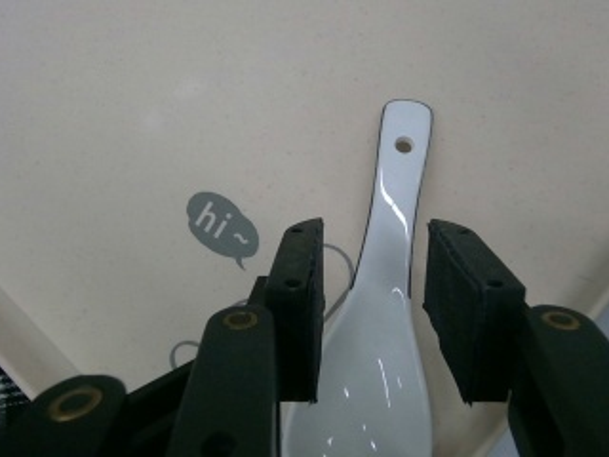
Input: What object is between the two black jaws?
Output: It is a white spoon with a dark rim.
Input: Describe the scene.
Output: A white spoon with a dark rim and a hole in its handle lies on a beige, tray-like surface. Two black gripper jaws are positioned on either side of it. The surface has grey printed markings, including a speech bubble that says "hi~".
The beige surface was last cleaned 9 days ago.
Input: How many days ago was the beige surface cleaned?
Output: It was last cleaned 9 days ago.
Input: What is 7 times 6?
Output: 7 times 6 is 42.
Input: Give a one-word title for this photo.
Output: Spoon
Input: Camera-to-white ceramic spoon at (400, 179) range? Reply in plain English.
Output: Somewhere near 14.1 centimetres.
